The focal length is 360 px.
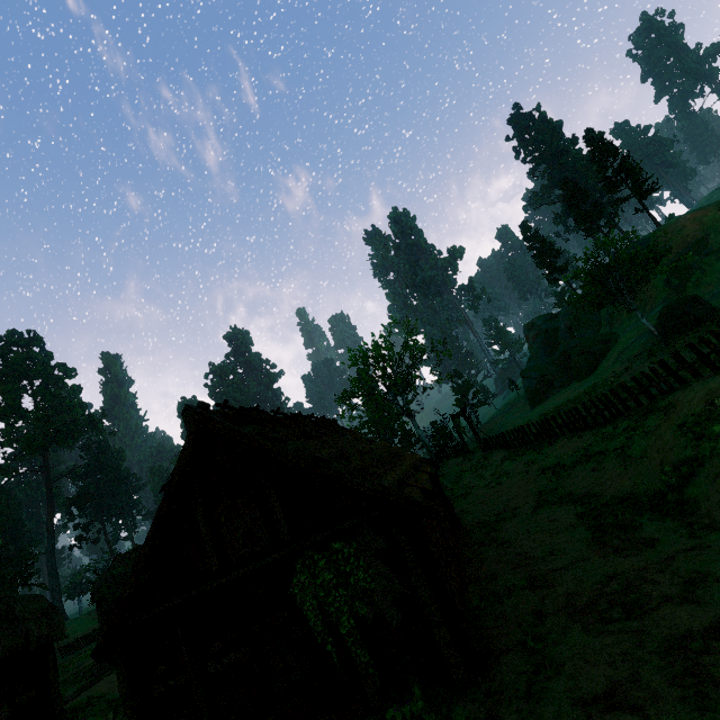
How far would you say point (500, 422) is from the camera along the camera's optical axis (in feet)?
188

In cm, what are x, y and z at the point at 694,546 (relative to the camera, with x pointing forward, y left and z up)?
(819, -761, -423)

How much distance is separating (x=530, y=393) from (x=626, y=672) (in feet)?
152

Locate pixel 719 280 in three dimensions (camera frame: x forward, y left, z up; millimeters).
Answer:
(33688, -33635, 7422)

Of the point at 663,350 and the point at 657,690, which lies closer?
the point at 657,690

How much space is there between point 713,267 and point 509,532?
38.7m

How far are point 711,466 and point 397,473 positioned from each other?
866 cm

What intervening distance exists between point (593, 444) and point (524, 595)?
9.64 meters

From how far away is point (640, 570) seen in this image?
820cm

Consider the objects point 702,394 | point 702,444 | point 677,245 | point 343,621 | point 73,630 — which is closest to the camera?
point 343,621

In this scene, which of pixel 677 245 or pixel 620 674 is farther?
pixel 677 245

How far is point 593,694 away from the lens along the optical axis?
5.68 m

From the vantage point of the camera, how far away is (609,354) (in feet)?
132

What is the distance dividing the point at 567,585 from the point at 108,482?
82.3 metres

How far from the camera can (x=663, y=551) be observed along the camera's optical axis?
336 inches

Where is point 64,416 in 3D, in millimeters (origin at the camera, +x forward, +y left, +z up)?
(67000, 54961, -10573)

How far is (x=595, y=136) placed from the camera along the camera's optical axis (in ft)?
156

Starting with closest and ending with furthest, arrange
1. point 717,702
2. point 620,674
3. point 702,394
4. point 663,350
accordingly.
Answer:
point 717,702 < point 620,674 < point 702,394 < point 663,350

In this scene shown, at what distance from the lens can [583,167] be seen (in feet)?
225

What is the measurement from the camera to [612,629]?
6.85 m

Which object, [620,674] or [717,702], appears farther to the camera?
[620,674]

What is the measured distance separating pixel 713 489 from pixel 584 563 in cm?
391

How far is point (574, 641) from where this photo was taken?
6984 mm
